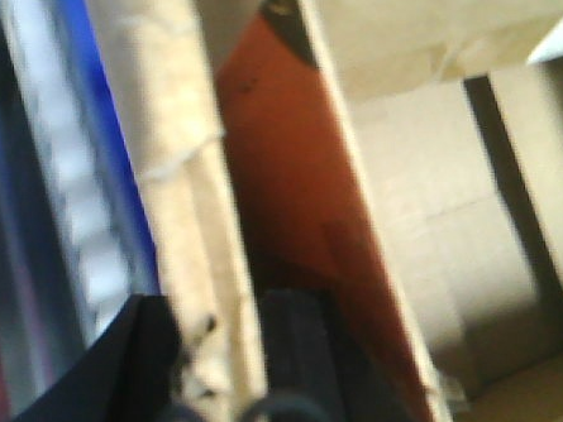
Prompt: Answer this for the image: the red-printed box near [277, 169] closer to the camera than the spot at [60, 47]?
Response: Yes

Prompt: Between the spot at [137, 225] and the spot at [338, 229], which is at greater depth? Answer in a sentence.
Response: The spot at [137, 225] is deeper.

Prompt: Estimate depth: the spot at [168, 132]. Give it in centimeters. Tell me briefly.
Response: Looks like 7.9 cm.

Prompt: Camera-to-spot at [251, 185] range? Give it in centimeters. Tell me briefly.
Response: 17.3 cm.

Prompt: depth of the spot at [391, 224]
Give it in centimeters. Tell me briefly.
Response: 27.9 cm, roughly.

